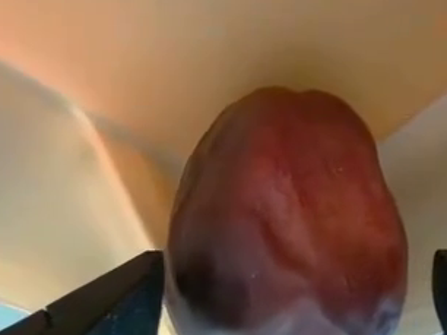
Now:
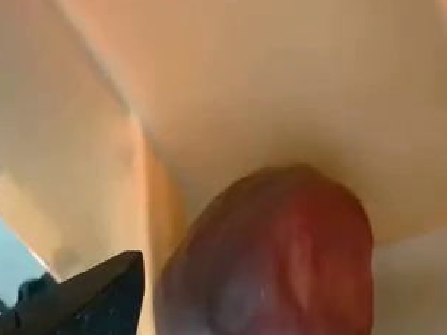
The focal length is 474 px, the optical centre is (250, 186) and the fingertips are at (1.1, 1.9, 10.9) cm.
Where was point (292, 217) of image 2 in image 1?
[263, 159]
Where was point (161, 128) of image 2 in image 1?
[109, 107]
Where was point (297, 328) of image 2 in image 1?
[310, 287]
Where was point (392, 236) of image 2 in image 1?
[395, 121]
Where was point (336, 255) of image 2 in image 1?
[327, 179]
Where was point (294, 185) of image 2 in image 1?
[254, 119]
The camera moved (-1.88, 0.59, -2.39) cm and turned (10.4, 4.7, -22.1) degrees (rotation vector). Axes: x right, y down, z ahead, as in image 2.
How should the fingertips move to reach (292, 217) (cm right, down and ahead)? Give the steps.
Same point in image 1: (263, 159)
Lens distortion: small
With the camera's turn undone = (263, 159) rotated by (-10.4, -4.7, 22.1) degrees = (218, 243)
Parallax in x = 218 - 292 = -74 px
Pixels from centre = 218 - 250 = -32 px
Depth = (focal length * move right - pixels from centre * move ahead) / parallax = (474 * (-1.88) - (-32) * (-2.39)) / (-74) = (-891.12 - 76.48) / (-74) = -967.6 / (-74) = 13.1 cm
Right of the camera = (x - centre x) * depth / focal length = (292 - 250) * 13.1 / 474 = 1.2 cm
Down from the camera = (y - centre y) * depth / focal length = (217 - 186) * 13.1 / 474 = 0.9 cm
From the fingertips = (right, down, depth) - fingertips = (1.2, 0.9, 13.1) - (1.1, 1.9, 10.9) = (0.1, -1.0, 2.2) cm
Between the fingers? no
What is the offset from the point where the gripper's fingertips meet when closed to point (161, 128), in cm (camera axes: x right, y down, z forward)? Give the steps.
Same point in image 1: (109, 107)
Lens distortion: small
With the camera's turn undone = (109, 107) rotated by (-10.4, -4.7, 22.1) degrees = (95, 136)
Parallax in x = 95 - 161 = -66 px
Pixels from centre = 95 - 250 = -155 px
Depth = (focal length * move right - pixels from centre * move ahead) / parallax = (474 * (-1.88) - (-155) * (-2.39)) / (-66) = (-891.12 - 370.45) / (-66) = -1261.57 / (-66) = 19.1 cm
Right of the camera = (x - centre x) * depth / focal length = (161 - 250) * 19.1 / 474 = -3.6 cm
Down from the camera = (y - centre y) * depth / focal length = (128 - 186) * 19.1 / 474 = -2.3 cm
From the fingertips = (right, down, depth) - fingertips = (-3.6, -2.3, 19.1) - (1.1, 1.9, 10.9) = (-4.7, -4.2, 8.2) cm
Between the fingers? no
